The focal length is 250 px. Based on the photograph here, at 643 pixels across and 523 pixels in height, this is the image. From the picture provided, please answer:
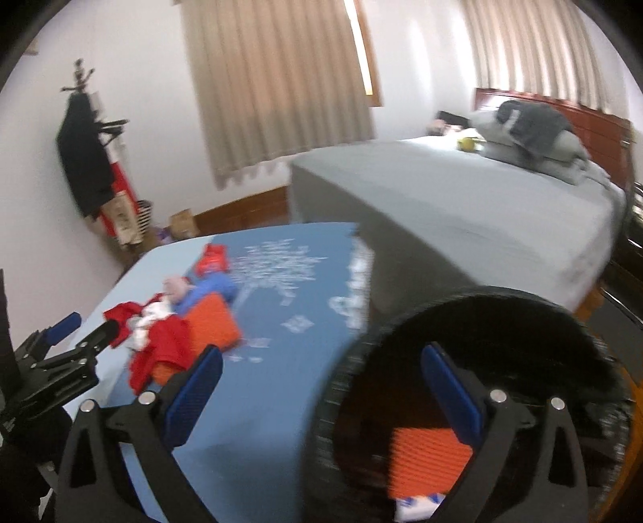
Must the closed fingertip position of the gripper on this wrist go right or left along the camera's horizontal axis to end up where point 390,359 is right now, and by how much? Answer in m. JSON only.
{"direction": "right", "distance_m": 0.069}

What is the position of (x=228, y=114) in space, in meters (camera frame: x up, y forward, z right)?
(1.318, 1.620, -0.776)

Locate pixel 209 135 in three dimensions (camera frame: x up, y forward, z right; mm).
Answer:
(1162, 1681, -944)

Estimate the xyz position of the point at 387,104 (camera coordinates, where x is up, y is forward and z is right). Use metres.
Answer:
(1.779, 2.077, 0.686)

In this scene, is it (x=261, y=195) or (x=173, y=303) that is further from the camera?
(x=261, y=195)

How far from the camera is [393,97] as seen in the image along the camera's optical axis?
2055mm

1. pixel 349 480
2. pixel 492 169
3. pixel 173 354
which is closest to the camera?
pixel 349 480

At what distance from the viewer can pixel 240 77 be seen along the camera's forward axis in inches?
58.37

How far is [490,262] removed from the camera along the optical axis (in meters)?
0.394

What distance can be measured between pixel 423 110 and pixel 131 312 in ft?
10.160

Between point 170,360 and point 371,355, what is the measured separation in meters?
0.213

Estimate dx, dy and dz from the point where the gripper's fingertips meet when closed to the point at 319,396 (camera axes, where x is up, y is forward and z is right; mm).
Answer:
(-65, 58, -3)

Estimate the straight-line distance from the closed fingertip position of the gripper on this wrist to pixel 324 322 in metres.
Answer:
0.161

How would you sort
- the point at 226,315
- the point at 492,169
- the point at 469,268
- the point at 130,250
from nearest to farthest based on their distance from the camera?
the point at 226,315
the point at 469,268
the point at 492,169
the point at 130,250

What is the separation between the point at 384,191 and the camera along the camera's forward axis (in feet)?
2.488

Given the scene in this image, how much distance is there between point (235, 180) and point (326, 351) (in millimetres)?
2157

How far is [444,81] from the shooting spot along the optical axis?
6.543 ft

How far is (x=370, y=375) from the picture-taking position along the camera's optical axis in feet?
0.737

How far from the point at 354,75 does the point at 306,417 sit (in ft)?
8.322

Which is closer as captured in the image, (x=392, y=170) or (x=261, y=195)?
(x=392, y=170)

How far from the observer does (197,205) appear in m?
2.022

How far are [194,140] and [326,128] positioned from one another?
1.175 m

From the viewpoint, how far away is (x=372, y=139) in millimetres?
2129

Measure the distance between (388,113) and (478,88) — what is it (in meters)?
1.098

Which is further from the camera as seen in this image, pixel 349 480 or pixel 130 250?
pixel 130 250

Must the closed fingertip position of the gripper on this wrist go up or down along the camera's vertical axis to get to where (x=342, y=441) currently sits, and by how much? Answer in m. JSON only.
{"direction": "down", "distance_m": 0.103}

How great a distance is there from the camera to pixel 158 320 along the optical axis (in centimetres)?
26.0
